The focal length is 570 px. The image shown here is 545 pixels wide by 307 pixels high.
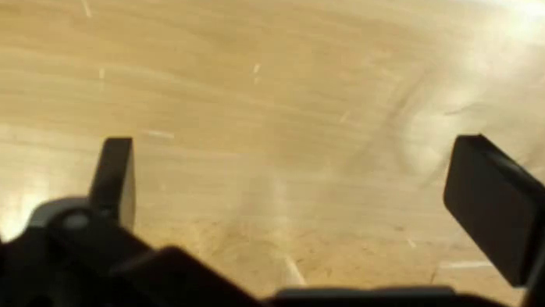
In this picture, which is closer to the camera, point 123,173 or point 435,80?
point 123,173

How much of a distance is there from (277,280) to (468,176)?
0.200 metres

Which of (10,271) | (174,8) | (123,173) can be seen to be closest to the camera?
(10,271)

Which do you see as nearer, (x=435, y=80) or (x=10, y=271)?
(x=10, y=271)

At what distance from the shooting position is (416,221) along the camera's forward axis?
33.6 centimetres

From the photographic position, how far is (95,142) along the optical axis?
301 mm

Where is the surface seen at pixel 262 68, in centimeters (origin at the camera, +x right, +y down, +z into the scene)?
(-0.6, -4.5, 30.2)

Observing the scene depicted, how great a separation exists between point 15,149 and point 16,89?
3.4cm

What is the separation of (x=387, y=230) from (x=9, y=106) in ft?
0.717

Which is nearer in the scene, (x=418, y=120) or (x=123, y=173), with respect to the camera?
(x=123, y=173)

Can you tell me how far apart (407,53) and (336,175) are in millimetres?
74

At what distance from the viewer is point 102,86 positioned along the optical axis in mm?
292

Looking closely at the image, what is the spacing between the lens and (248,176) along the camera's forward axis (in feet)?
1.033

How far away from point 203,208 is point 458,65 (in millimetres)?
157

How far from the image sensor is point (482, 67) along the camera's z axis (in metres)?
0.320

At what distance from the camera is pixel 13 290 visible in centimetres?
9.5

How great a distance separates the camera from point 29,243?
0.105 metres

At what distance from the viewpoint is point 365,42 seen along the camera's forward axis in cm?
30.6

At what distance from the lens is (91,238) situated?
0.327 ft

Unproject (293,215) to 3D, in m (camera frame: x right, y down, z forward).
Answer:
(0.011, 0.034, 0.325)

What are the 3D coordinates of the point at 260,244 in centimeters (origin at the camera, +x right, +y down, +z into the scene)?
(-0.7, 5.1, 32.8)

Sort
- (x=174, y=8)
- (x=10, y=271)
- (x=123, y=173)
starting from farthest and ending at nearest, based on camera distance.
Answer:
(x=174, y=8), (x=123, y=173), (x=10, y=271)

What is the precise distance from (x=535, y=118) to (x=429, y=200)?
0.070m
